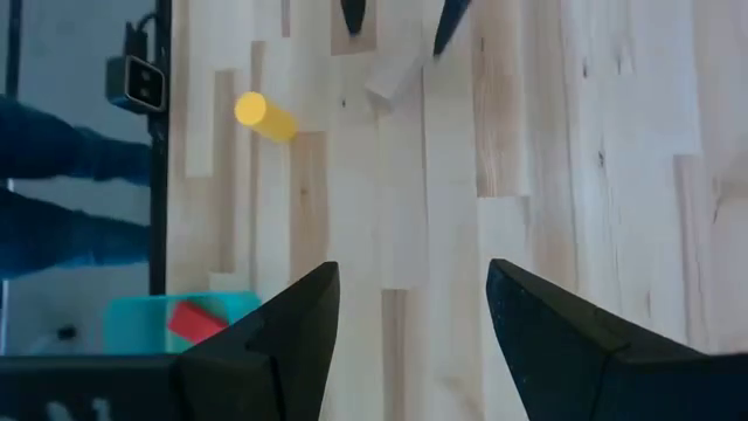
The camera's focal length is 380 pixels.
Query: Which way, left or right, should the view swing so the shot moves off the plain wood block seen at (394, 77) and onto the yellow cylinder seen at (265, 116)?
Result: left
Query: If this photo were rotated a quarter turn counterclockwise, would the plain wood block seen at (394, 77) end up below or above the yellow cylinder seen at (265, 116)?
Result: above
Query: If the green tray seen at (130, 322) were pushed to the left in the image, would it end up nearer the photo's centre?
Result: no
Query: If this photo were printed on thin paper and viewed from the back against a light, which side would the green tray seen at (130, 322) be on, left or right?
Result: right
